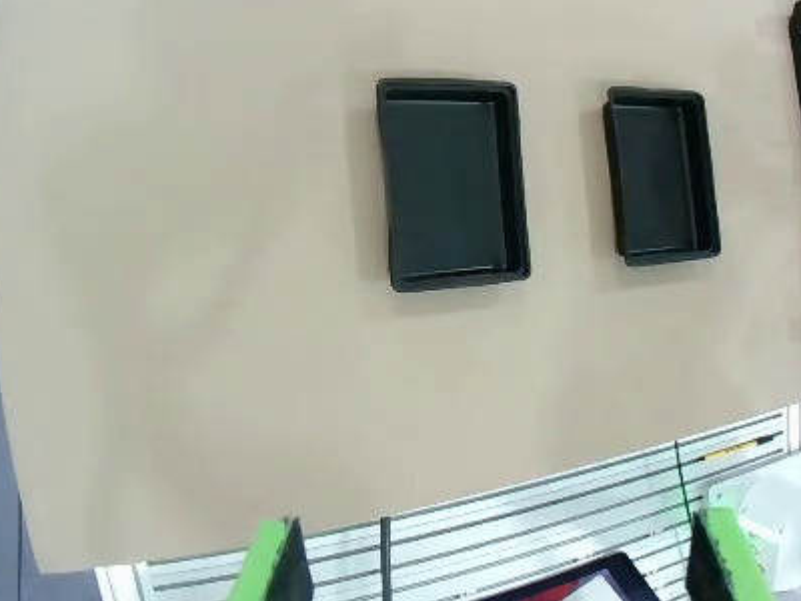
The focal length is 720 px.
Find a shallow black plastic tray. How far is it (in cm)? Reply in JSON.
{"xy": [655, 127], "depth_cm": 78.6}
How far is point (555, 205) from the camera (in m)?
0.725
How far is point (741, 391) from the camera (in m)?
0.859
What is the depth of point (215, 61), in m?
0.563
